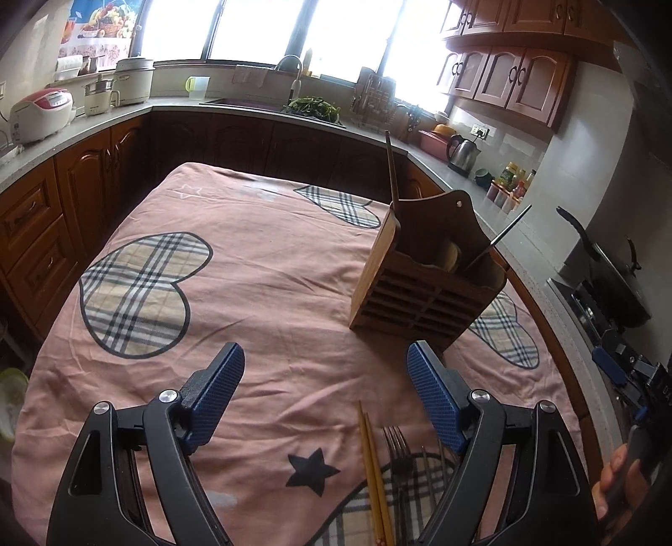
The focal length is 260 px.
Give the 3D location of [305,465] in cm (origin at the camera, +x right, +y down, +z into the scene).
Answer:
(-1.5, 15.8, 17.3)

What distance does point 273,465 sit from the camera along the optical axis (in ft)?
0.544

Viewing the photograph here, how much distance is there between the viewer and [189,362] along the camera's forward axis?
0.690 ft

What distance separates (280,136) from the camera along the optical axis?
3.819 feet

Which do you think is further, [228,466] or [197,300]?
[197,300]

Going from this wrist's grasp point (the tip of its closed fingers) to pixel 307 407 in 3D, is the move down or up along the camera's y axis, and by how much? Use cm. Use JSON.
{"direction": "down", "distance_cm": 8.6}

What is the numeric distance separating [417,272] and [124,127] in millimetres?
1346

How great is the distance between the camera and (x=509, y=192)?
3.028 feet

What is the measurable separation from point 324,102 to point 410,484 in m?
1.656

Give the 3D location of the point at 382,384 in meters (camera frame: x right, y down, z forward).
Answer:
(0.063, 0.116, 0.256)

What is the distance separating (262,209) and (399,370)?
0.346 m

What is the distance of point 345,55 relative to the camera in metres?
1.399

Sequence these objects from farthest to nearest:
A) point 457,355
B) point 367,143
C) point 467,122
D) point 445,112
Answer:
point 445,112
point 467,122
point 367,143
point 457,355

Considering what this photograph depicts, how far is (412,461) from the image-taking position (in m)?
0.193

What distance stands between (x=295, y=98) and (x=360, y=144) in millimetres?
588

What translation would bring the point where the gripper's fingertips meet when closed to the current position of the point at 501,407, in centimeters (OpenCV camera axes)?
(5.9, 0.9, -6.8)

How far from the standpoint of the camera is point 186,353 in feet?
0.710

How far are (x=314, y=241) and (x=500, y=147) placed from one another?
1.502 m

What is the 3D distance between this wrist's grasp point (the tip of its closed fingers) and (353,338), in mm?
171

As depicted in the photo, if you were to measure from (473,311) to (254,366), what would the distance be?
9.79 inches

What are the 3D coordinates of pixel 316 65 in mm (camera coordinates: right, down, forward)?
(-45, -1446, 1352)

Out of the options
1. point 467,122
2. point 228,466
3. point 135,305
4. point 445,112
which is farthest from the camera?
point 445,112

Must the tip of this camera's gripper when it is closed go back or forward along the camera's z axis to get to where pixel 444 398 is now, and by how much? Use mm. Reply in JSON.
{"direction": "back", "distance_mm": 55}

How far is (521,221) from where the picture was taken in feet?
2.673

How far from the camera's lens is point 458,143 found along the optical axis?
50.11 inches

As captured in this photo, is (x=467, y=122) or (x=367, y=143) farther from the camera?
(x=467, y=122)

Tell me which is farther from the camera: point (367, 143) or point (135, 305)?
point (367, 143)
